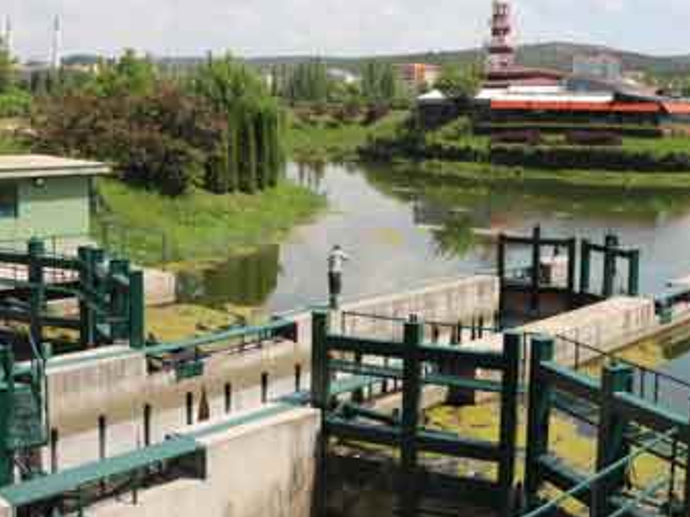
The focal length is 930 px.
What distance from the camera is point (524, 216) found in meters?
53.0

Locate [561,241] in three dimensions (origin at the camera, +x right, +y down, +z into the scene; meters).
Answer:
(6.15, -0.51, 26.41)

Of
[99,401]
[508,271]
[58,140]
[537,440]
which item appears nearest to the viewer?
[537,440]

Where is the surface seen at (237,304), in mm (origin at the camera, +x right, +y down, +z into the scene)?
(-3209, 1357, 27719)

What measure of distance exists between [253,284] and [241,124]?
15401 mm

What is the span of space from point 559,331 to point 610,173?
177ft

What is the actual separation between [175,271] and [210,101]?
16006 mm

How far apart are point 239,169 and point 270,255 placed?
10.0 metres

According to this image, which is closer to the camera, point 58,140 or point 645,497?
point 645,497

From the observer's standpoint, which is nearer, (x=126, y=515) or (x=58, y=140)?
(x=126, y=515)

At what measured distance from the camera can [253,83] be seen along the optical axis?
5225 cm

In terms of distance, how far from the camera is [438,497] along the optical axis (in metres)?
13.6

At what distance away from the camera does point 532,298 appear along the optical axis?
26935 millimetres

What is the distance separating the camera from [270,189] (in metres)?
47.0

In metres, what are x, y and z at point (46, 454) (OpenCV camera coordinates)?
(-4.73, 3.09, 14.86)

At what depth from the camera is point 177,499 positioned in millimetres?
12042

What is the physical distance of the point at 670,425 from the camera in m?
10.8

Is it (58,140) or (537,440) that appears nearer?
(537,440)

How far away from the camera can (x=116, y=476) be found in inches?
493

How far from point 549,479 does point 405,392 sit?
7.67 ft

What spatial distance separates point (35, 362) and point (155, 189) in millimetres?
24390

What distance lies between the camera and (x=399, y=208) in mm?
55015

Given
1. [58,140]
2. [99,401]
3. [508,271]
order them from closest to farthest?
[99,401] < [508,271] < [58,140]
